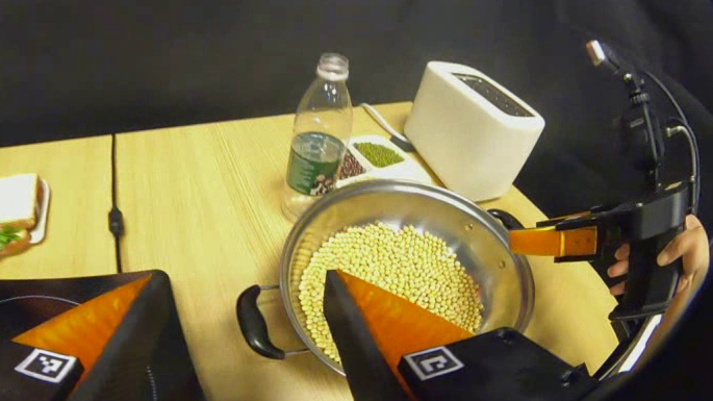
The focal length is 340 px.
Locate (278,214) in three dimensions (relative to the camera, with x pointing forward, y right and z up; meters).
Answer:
(0.414, -0.098, -0.020)

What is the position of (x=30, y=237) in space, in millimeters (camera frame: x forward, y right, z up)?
(233, -346, -76)

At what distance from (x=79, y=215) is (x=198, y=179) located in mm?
174

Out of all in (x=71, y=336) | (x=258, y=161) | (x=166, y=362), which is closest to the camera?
(x=71, y=336)

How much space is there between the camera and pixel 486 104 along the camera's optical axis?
0.414 m

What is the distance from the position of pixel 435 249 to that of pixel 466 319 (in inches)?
4.33

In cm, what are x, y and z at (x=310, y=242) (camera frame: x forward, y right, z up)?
(34.3, -4.6, -5.0)

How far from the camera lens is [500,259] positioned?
1.184 ft

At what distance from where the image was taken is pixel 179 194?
382 millimetres

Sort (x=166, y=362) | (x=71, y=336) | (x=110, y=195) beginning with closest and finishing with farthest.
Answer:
(x=71, y=336)
(x=166, y=362)
(x=110, y=195)

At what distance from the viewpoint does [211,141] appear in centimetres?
47.9

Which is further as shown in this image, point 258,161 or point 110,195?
point 258,161

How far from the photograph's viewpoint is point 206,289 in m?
0.306

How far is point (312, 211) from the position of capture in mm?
331

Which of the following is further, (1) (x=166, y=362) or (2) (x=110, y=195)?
(2) (x=110, y=195)

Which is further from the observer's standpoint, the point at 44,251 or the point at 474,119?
the point at 474,119

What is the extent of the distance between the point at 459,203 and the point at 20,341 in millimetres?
406

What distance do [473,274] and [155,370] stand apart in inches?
13.70

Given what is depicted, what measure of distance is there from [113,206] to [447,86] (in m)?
0.509

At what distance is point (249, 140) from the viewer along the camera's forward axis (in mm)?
509

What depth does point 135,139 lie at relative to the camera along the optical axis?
0.428 m

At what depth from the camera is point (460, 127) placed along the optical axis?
1.535ft

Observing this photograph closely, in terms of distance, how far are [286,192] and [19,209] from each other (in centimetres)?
32.4
